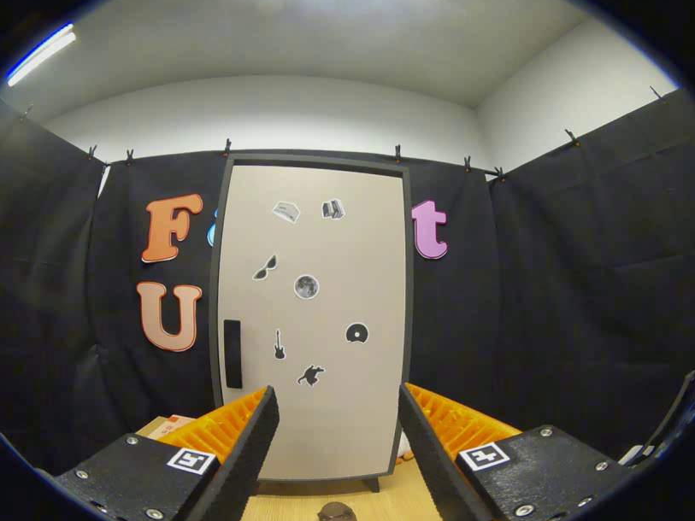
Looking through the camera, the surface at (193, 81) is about 1.379 m away.
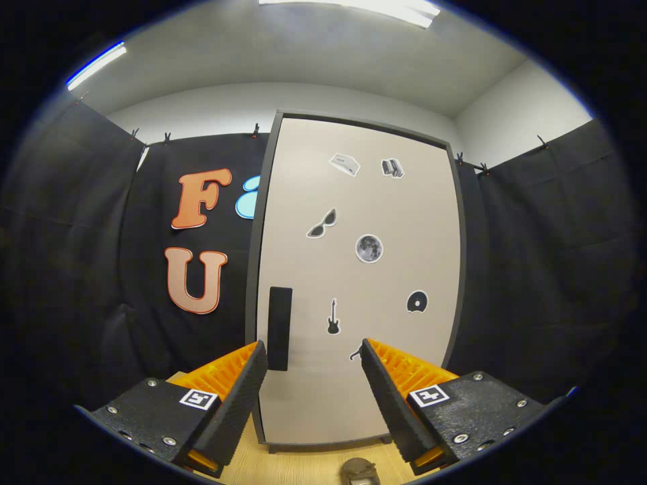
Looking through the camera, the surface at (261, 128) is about 1.034 m away.
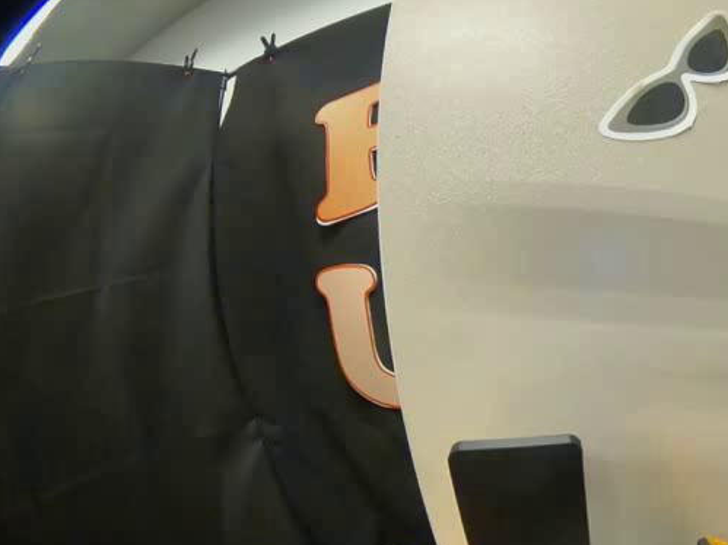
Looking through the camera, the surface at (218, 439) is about 0.947 m away.
